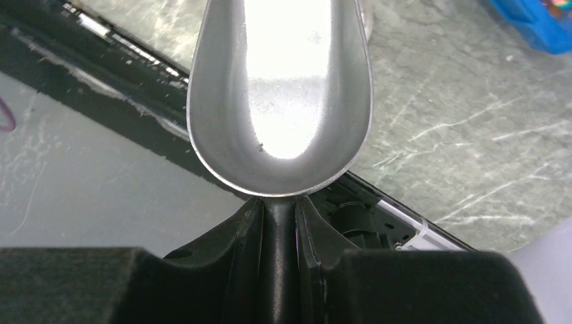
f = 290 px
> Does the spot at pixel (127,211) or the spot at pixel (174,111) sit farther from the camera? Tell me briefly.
The spot at pixel (127,211) is deeper.
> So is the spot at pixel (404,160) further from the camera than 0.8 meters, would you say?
no
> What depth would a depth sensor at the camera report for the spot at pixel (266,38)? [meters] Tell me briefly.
I'd say 0.156 meters.
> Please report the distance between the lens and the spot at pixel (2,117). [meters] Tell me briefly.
About 0.374 meters.
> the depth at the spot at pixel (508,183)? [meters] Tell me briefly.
Maybe 0.394 meters.
